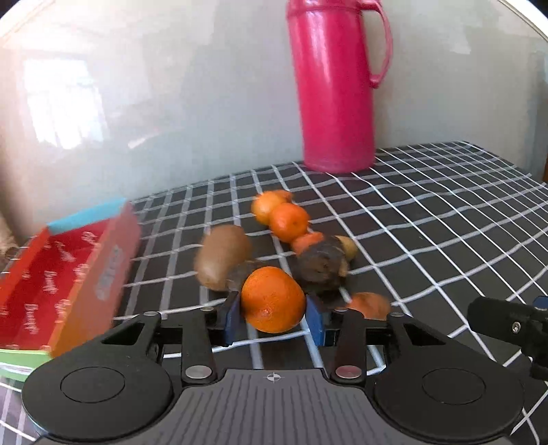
- So how far is the spot at pixel column 64, row 181 from the spot at pixel column 147, row 142?
A. 22.2 centimetres
B. 5.2 centimetres
C. 10.7 centimetres
- A. 22.2 centimetres
- Which is closer to the camera if you compare the spot at pixel column 377, row 331 and the spot at pixel column 306, row 36?
A. the spot at pixel column 377, row 331
B. the spot at pixel column 306, row 36
- A. the spot at pixel column 377, row 331
- Which is closer to where the photo was taken from, the spot at pixel column 64, row 181 or the spot at pixel column 433, row 256?
A. the spot at pixel column 433, row 256
B. the spot at pixel column 64, row 181
- A. the spot at pixel column 433, row 256
- Estimate the distance from the camera to the spot at pixel column 422, row 41.
A. 59.5 centimetres
B. 37.6 centimetres
- B. 37.6 centimetres
- Between the spot at pixel column 147, row 142 and the spot at pixel column 239, row 207, which is at greater depth?
A. the spot at pixel column 239, row 207
B. the spot at pixel column 147, row 142
- B. the spot at pixel column 147, row 142
